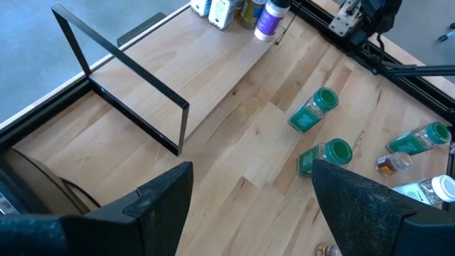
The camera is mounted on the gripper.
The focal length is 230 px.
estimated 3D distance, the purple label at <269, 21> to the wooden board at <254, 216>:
0.389 metres
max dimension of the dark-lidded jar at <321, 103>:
0.108 metres
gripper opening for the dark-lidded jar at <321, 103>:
0.043 metres
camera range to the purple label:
0.482 metres
